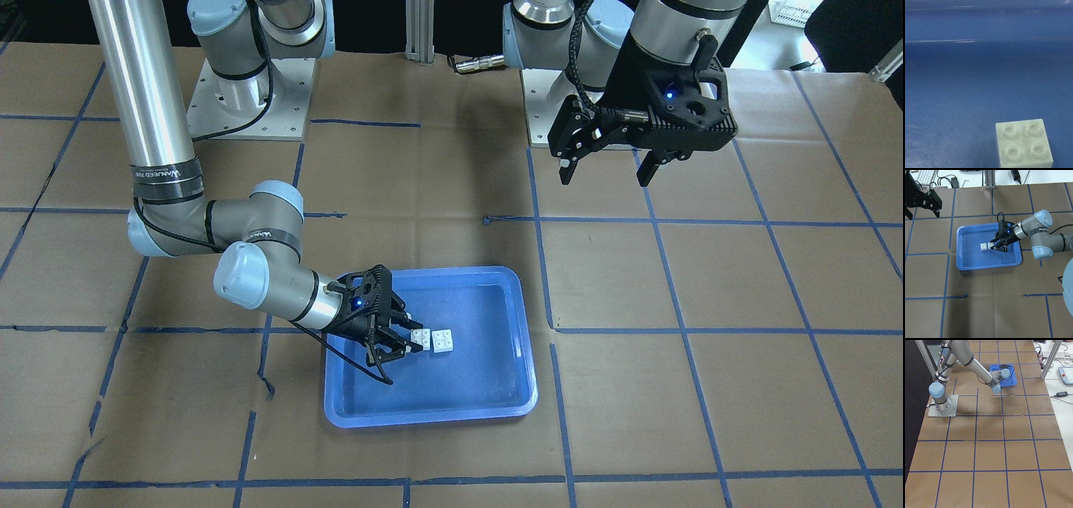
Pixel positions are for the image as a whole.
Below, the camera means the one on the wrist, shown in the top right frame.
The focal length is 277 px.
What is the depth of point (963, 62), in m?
0.247
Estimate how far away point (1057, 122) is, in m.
0.209
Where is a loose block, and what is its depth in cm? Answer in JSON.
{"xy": [1023, 144], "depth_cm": 17.3}
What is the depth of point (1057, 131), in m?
0.204
